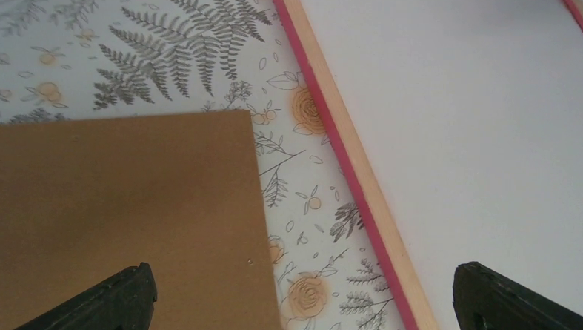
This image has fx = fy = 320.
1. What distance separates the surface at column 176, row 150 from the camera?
229 millimeters.
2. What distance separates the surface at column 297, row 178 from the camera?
243 millimeters.
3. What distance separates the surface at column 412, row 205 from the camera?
254 millimeters.
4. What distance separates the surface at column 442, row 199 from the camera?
261 millimeters.
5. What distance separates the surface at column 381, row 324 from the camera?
223 millimeters.
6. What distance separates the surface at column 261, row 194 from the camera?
231 millimeters.
